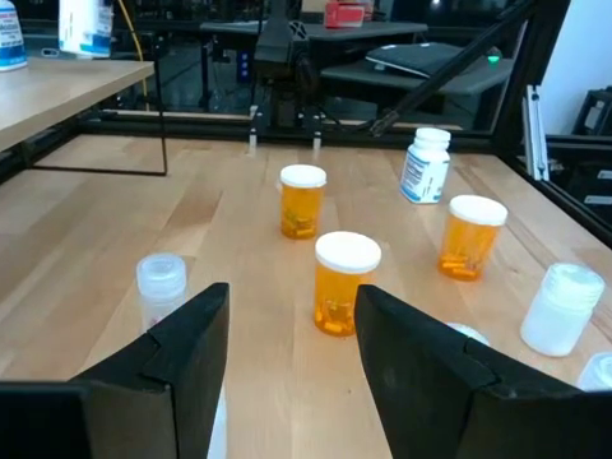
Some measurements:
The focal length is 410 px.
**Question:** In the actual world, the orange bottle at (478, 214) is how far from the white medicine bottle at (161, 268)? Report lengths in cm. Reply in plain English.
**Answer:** The Euclidean distance from the orange bottle at (478, 214) to the white medicine bottle at (161, 268) measures 26.2 centimetres.

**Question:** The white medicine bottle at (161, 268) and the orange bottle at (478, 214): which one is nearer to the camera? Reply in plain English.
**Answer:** For the white medicine bottle at (161, 268) versus the orange bottle at (478, 214), closer to the camera is the white medicine bottle.

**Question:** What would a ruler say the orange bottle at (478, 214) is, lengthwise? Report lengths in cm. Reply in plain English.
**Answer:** Along its longest axis, the orange bottle at (478, 214) measures 7.5 centimetres.

